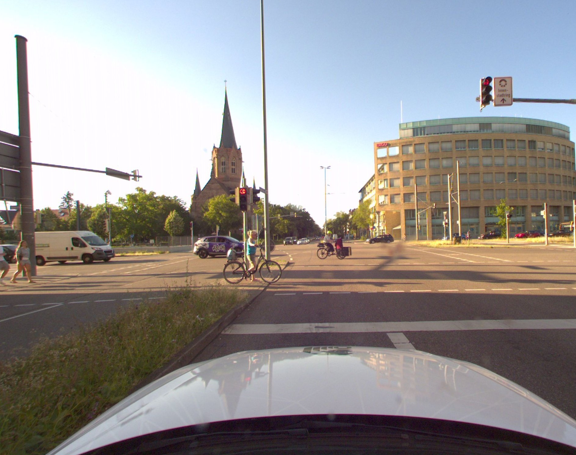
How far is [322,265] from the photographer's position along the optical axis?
13592 mm

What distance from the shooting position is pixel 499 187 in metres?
57.5

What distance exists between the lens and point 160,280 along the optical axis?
1189 cm

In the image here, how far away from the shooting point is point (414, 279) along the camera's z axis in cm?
889

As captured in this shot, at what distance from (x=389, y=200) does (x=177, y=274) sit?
57.9 m

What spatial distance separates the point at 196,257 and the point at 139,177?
24.8 ft

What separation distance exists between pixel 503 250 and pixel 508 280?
43.1 ft

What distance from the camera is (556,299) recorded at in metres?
5.69

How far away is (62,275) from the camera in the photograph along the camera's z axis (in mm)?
16383

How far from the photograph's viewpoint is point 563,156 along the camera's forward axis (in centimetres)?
6066

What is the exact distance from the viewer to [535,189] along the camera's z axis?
191 ft

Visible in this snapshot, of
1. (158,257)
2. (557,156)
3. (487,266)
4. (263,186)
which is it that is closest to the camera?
(487,266)

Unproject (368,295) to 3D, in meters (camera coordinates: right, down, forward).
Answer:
(1.97, 1.62, 6.93)

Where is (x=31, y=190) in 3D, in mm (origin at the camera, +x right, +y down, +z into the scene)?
(-12455, -1768, 16419)

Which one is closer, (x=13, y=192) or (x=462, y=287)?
(x=462, y=287)

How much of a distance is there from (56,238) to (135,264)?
750 centimetres

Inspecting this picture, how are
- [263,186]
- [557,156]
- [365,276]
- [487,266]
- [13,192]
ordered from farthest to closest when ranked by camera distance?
[557,156], [13,192], [263,186], [487,266], [365,276]

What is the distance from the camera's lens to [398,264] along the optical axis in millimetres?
12839

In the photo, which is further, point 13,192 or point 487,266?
point 13,192

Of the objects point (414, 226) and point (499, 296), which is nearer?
point (499, 296)

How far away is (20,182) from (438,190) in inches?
2475

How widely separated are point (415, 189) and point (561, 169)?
34.2 meters

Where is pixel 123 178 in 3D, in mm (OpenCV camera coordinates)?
(-11504, -3418, 22921)
